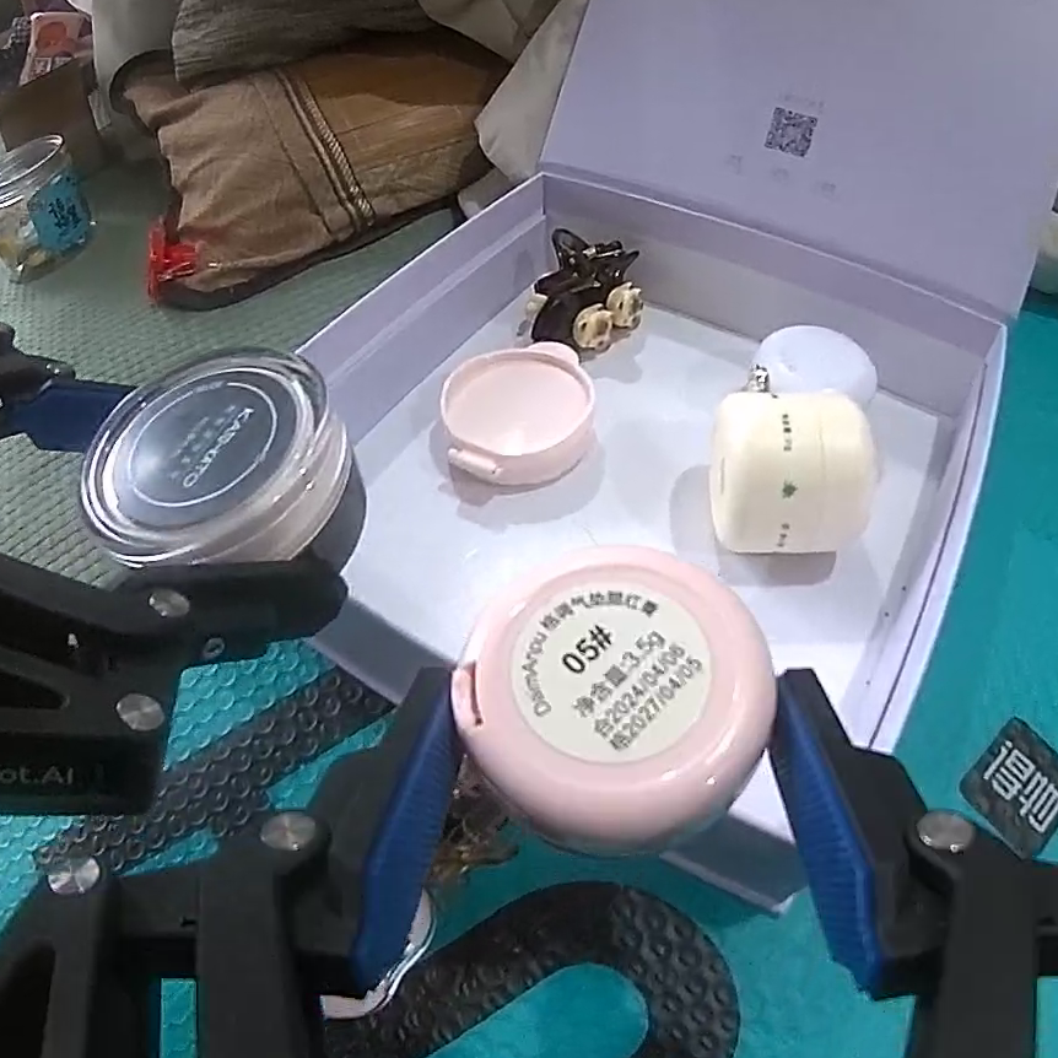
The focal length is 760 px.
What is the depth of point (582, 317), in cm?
31.0
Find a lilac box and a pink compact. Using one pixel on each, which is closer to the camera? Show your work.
Lilac box: pixel (820, 95), depth ≈ 27.1 cm
Pink compact: pixel (616, 687), depth ≈ 10.6 cm
Comparison: 10.6 < 27.1
Answer: pink compact
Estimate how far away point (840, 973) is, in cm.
17.3
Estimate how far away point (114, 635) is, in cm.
9.9
